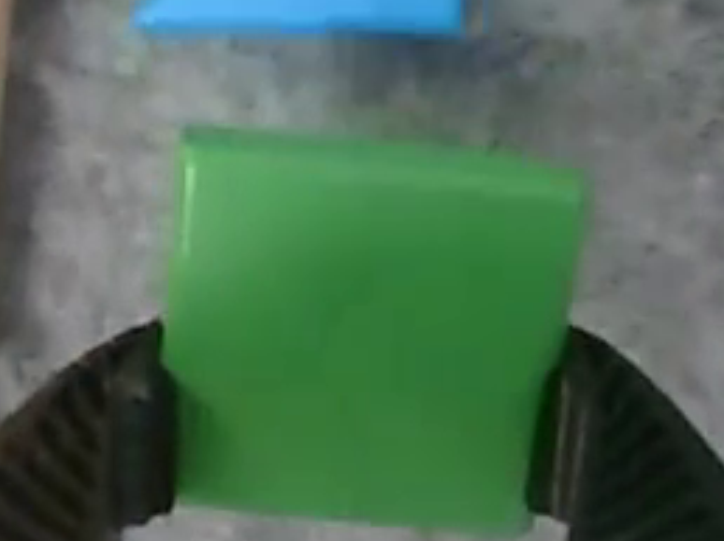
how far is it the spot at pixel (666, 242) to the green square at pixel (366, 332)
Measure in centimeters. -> About 5 cm, straight-line.
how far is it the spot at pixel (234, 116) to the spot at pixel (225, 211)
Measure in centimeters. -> About 3 cm, straight-line.
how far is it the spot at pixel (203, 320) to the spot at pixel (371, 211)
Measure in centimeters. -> About 2 cm, straight-line.
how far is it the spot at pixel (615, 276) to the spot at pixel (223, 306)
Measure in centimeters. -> About 5 cm, straight-line.
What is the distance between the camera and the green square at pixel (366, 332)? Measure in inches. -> The depth is 5 in.
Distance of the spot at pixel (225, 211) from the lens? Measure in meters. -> 0.11 m, roughly.
